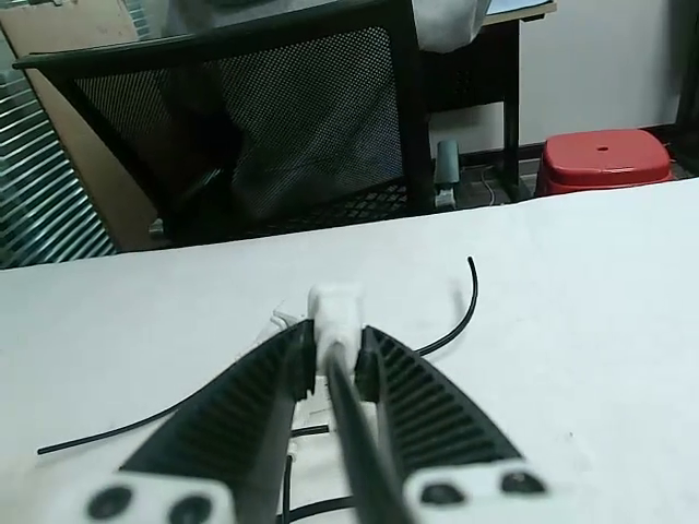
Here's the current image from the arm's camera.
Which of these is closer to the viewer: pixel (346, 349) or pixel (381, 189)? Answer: Pixel (346, 349)
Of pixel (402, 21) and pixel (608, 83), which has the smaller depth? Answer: Pixel (402, 21)
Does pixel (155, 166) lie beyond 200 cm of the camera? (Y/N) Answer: N
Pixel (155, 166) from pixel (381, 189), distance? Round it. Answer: 31 cm
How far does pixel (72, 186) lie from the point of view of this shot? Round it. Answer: 84 cm
